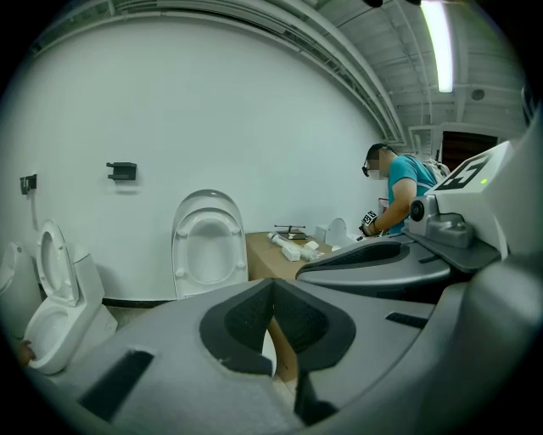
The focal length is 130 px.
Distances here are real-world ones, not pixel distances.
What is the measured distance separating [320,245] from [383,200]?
9.272 ft

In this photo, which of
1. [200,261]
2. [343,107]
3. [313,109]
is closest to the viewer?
[200,261]

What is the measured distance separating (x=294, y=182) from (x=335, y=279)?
1.117 m

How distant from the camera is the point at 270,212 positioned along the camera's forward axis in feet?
3.449

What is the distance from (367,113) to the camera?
167.9cm

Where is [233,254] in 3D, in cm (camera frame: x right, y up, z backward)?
(-19.7, -20.2, -63.4)

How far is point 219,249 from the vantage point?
0.642 m

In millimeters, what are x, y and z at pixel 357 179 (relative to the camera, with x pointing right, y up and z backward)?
(1300, 542, -1700)

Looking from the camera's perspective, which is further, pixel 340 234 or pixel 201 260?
pixel 340 234

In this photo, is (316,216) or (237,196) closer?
(237,196)

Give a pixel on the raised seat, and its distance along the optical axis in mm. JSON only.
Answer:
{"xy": [207, 247], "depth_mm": 610}

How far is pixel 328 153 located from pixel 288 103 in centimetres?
68.4

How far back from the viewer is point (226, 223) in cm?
59.4

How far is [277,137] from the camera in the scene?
964 millimetres

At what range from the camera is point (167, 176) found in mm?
653

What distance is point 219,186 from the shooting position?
82.7 centimetres

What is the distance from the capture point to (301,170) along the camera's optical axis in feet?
3.740

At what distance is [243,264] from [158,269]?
679 mm
